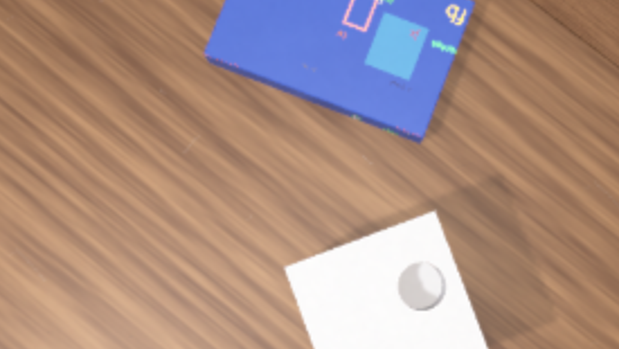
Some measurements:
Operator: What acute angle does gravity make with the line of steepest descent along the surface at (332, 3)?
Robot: about 90°
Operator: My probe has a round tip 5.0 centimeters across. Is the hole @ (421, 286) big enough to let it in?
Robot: nope
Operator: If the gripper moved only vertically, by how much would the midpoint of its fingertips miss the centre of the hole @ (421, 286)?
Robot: about 2.9 centimeters
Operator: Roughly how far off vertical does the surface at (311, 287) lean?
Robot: about 90°
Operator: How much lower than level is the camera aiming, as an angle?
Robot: about 83°
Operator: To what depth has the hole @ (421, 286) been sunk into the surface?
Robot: about 2.1 centimeters
